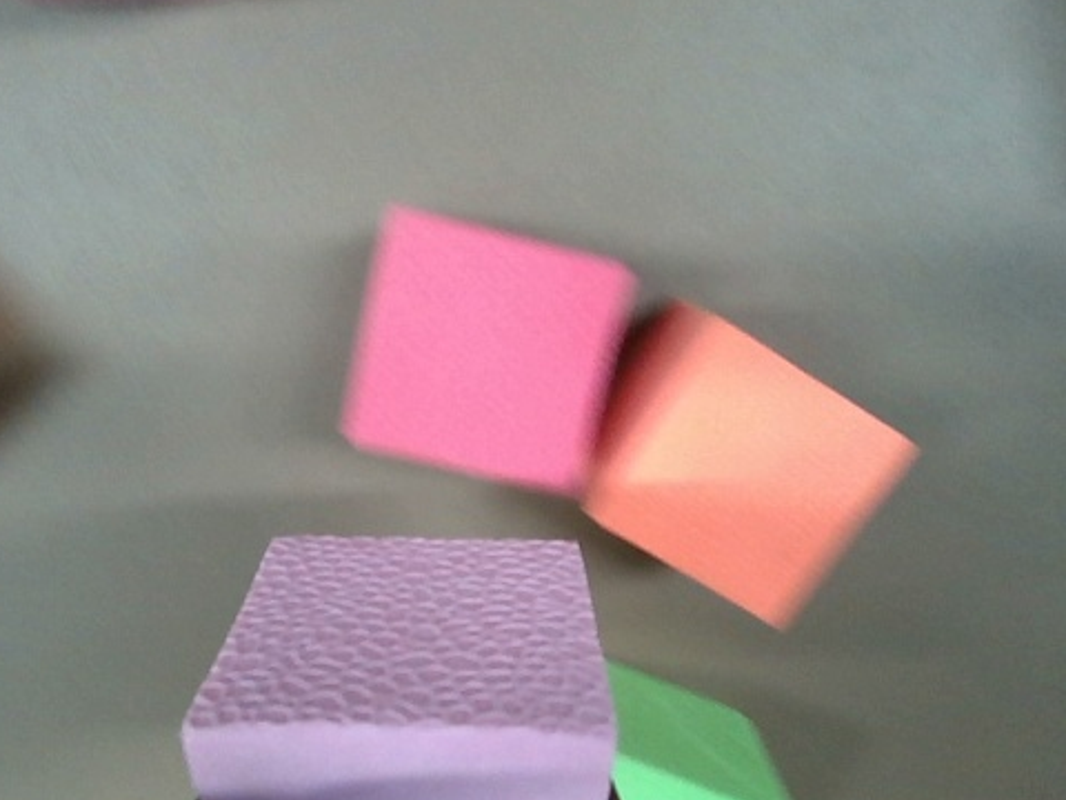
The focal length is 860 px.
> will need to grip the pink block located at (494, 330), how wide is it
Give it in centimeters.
I'd put it at 6.3 cm.
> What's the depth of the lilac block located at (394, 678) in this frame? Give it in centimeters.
Roughly 12.5 cm.
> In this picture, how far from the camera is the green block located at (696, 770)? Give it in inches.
Estimated at 9.9 in.
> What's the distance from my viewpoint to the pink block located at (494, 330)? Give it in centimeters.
The camera is 21.1 cm from the pink block located at (494, 330).
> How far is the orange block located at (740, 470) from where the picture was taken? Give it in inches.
Approximately 8.5 in.
